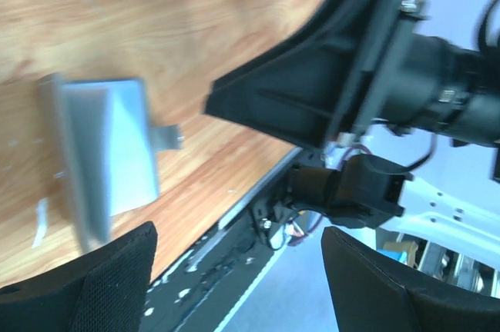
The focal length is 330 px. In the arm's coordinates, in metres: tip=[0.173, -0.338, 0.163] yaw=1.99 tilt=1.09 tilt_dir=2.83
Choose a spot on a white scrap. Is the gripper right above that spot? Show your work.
White scrap: at (41, 209)
Spot straight below the gripper: (111, 198)
Offset right in the image ≈ -0.025 m
Offset up in the image ≈ -0.011 m
Image right, in the arm's axes = (cos(yaw), sin(yaw)) = (cos(1.99), sin(1.99)) = (-0.407, 0.913)
Image up, in the arm's axes = (-sin(yaw), cos(yaw)) = (-0.913, -0.407)
Move = offset right × image right + offset up × image up = -0.025 × (-0.407, 0.913) + (-0.011) × (-0.913, -0.407) = (0.020, -0.018) m
Target = tip + move = (0.173, -0.338) + (0.020, -0.018) = (0.193, -0.356) m
Distance to move = √(0.020² + (-0.018)²) = 0.027 m
Lined up (within 0.02 m)? 0.027 ≥ 0.02, so no
